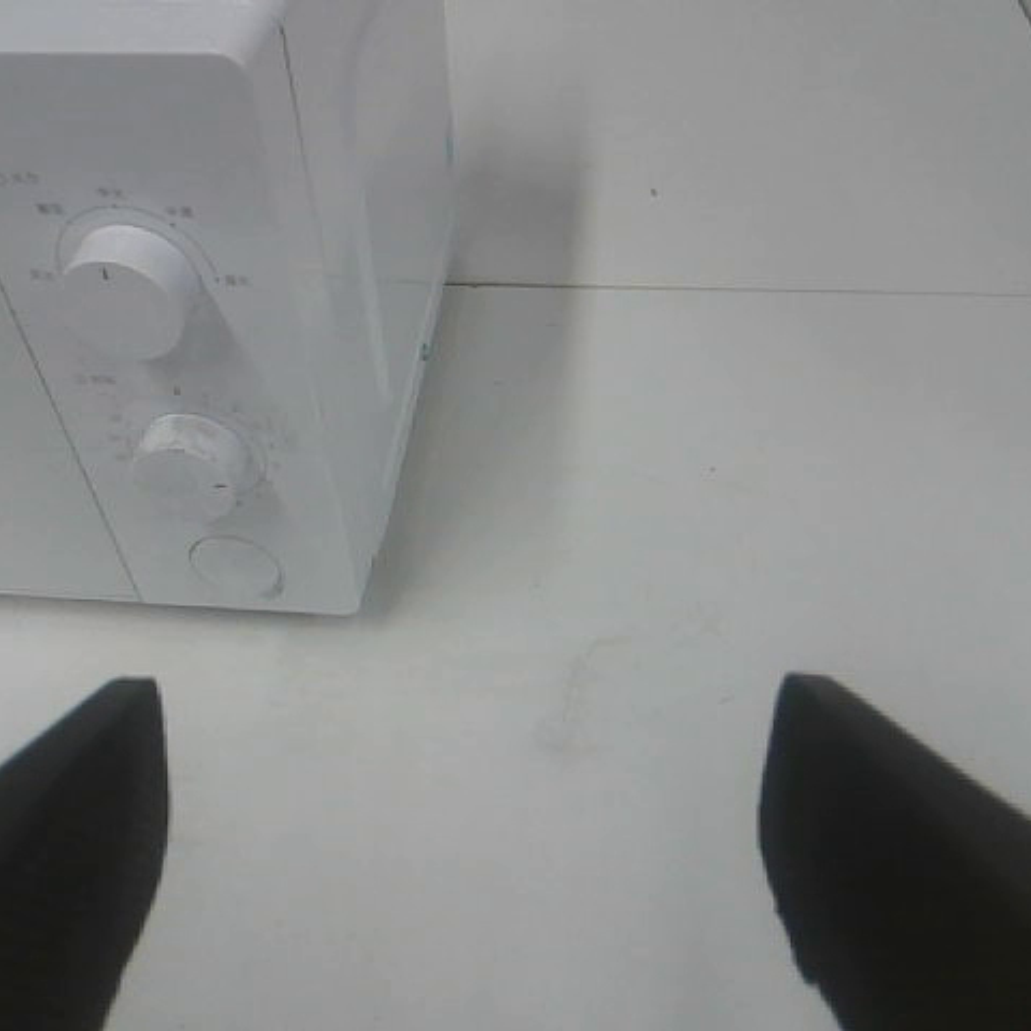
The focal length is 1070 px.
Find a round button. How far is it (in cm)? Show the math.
Pixel: (132, 288)
Opposite edges: (99, 346), (159, 237)
Apparent size = sqrt((159 - 99)**2 + (346 - 237)**2) = 124 px
Actual size ~ 3.9 cm
Depth = focal length * actual size / apparent size = 1070 * 3.9 / 124 = 33.7 cm
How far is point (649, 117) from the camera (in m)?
0.741
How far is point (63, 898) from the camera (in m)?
0.093
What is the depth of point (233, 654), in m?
0.450
